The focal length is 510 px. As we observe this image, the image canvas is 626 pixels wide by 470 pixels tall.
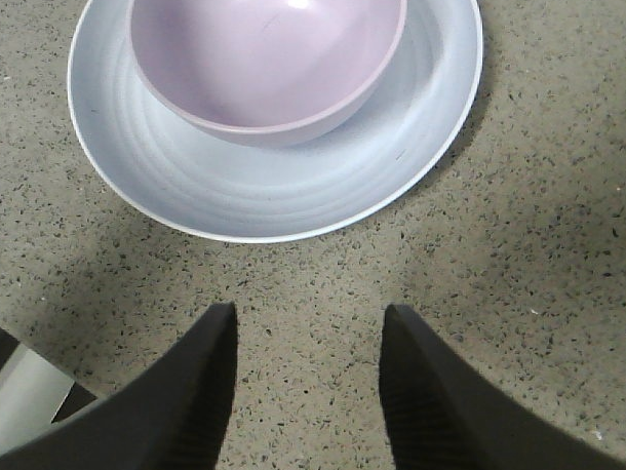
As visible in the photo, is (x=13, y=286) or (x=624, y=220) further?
(x=13, y=286)

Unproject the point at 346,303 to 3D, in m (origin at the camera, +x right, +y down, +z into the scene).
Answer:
(0.016, 0.033, 0.247)

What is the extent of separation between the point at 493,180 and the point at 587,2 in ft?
0.42

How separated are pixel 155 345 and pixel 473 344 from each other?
152 mm

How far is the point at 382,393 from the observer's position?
12.0 cm

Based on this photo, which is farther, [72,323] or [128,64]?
[128,64]

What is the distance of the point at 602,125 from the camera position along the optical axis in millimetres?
261

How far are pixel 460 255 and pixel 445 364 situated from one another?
0.16m

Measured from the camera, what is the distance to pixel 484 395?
3.21 inches

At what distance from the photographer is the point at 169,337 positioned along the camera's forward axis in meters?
0.25

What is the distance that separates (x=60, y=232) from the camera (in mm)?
277

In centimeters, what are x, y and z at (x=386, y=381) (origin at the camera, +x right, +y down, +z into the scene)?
(1.6, 3.3, 11.5)

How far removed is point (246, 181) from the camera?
26.3cm

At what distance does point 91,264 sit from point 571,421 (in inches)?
9.43

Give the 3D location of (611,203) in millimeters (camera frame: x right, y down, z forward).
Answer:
(145, -15, 248)

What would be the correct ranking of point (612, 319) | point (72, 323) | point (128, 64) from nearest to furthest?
point (612, 319)
point (72, 323)
point (128, 64)

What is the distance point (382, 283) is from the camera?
248 millimetres

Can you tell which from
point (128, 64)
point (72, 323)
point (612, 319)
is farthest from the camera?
point (128, 64)

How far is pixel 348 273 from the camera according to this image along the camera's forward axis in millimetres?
251

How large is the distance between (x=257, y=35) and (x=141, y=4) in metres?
0.07

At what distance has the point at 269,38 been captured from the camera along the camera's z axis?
0.29 meters

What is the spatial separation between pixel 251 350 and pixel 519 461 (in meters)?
0.19
